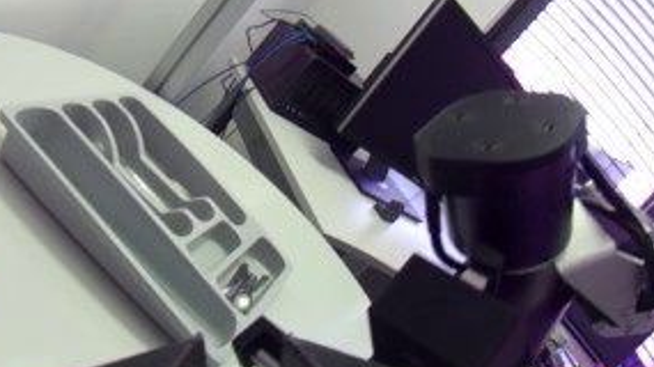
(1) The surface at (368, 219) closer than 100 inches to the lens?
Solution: Yep
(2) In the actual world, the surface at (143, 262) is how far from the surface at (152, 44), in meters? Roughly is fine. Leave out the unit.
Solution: 0.88
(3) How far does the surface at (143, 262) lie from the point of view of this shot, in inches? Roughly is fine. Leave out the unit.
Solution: 22
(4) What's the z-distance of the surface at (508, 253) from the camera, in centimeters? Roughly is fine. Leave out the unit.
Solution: 19
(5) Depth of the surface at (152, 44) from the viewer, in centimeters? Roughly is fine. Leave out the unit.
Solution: 127
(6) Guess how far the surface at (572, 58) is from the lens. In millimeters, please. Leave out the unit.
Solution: 2152
